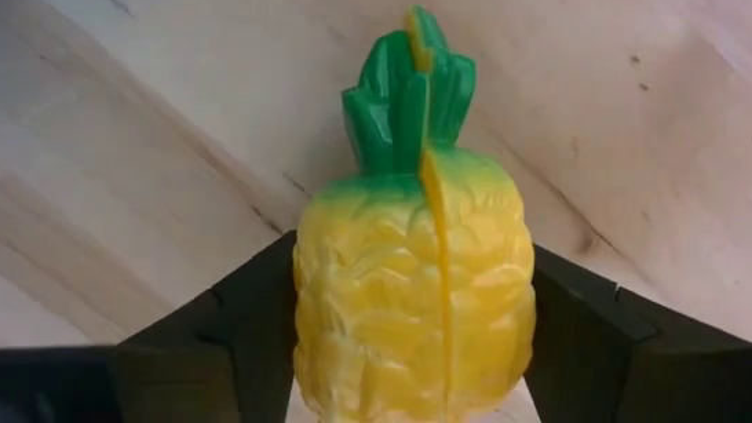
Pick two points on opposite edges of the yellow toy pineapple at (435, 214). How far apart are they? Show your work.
Real span ≈ 3.9 cm
Edges: (303, 214), (524, 214)
Apparent span = 524 - 303 = 221 px
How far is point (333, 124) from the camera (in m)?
0.11
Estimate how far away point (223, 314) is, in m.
0.07
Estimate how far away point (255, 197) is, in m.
0.12
